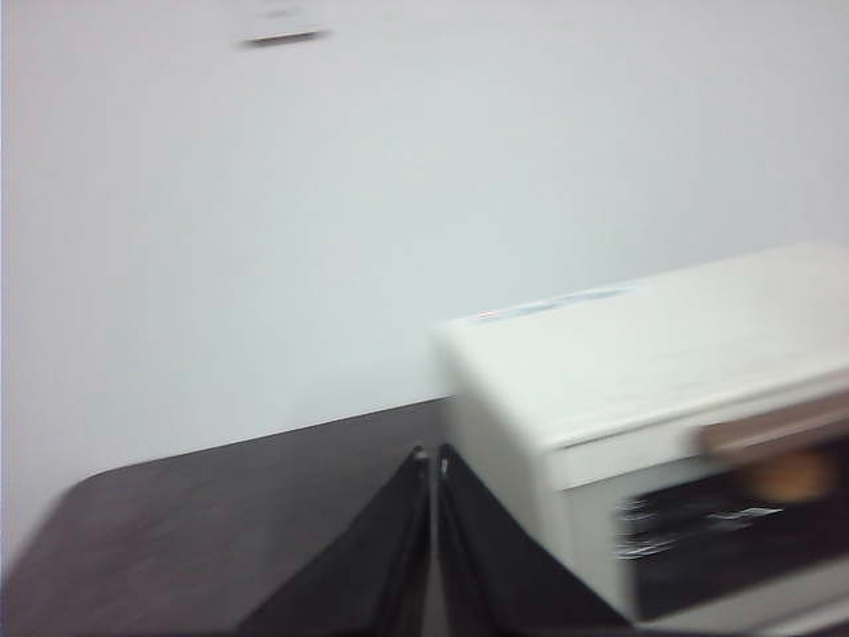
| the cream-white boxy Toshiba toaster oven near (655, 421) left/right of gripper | Right. |
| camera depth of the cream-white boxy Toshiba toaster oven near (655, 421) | 30.9 cm. |
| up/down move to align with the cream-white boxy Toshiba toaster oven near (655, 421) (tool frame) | Down 8.5 cm. |
